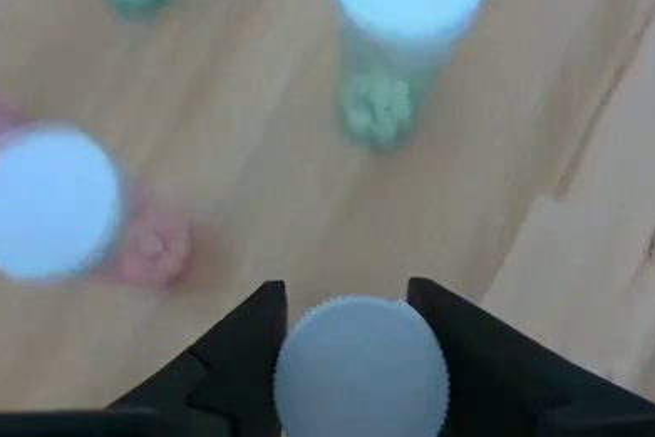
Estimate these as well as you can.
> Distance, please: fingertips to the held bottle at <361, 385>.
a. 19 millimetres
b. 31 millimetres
b
